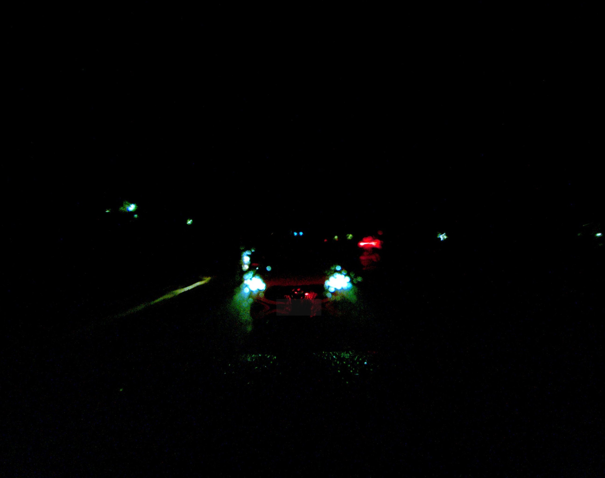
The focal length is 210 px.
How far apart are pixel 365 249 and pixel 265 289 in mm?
17032

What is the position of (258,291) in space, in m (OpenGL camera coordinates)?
(-0.73, -0.81, -3.44)

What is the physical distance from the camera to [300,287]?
3403 millimetres

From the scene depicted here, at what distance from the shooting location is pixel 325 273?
390 cm

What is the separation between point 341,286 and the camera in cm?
364

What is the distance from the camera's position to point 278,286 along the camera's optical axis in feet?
11.4

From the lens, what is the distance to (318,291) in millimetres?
3318

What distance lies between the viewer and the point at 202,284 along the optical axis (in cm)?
811

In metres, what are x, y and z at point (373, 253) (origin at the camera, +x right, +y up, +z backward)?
(7.21, -1.25, -22.09)

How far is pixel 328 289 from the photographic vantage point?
332 centimetres

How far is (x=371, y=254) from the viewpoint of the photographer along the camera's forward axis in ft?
62.4

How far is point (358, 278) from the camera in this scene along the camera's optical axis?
8.72 m

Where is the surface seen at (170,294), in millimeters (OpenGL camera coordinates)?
(-4019, -1613, -6410)

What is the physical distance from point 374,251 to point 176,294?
1610cm
